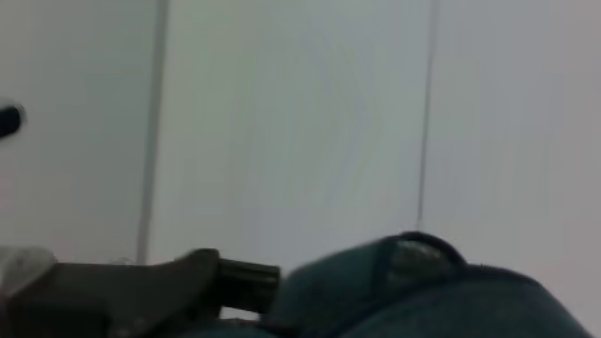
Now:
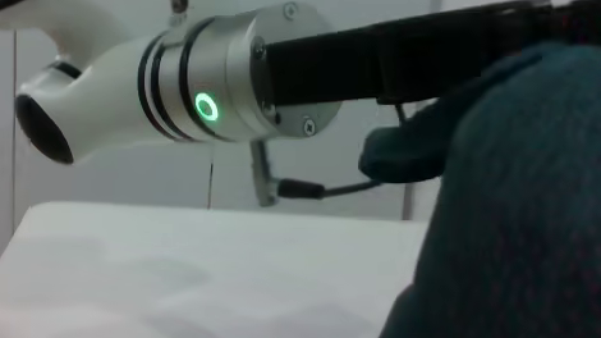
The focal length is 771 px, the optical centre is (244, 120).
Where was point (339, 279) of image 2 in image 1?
out of view
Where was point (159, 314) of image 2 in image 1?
out of view
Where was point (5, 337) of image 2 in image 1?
out of view
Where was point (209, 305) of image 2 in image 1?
out of view
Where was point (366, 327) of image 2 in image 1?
out of view
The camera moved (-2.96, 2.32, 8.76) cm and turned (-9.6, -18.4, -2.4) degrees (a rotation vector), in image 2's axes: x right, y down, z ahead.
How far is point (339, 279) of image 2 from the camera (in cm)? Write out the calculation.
Same point in image 1: out of view, so can't triangulate
Estimated depth: about 61.9 cm
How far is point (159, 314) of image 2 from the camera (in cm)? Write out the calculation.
Same point in image 1: out of view, so can't triangulate
Estimated depth: about 53.5 cm
